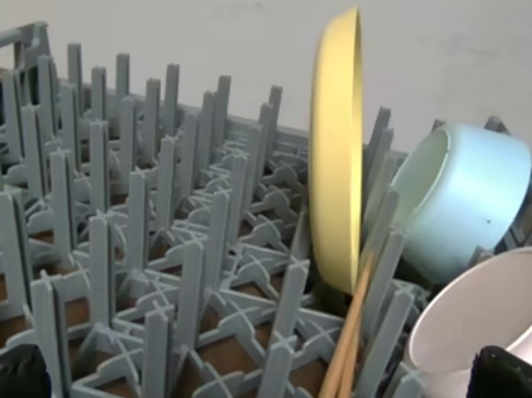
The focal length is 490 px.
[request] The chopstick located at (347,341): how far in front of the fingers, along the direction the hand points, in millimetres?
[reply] About 138 mm.
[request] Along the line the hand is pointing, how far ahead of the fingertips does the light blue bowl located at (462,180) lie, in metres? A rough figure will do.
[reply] About 0.21 m.
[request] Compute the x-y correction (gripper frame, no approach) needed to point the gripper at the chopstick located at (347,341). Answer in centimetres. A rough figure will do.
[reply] Right: 5 cm, down: 12 cm.
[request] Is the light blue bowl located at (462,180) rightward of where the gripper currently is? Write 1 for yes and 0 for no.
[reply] 1
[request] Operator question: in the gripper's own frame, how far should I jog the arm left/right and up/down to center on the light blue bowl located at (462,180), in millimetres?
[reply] Right: 131 mm, down: 50 mm.
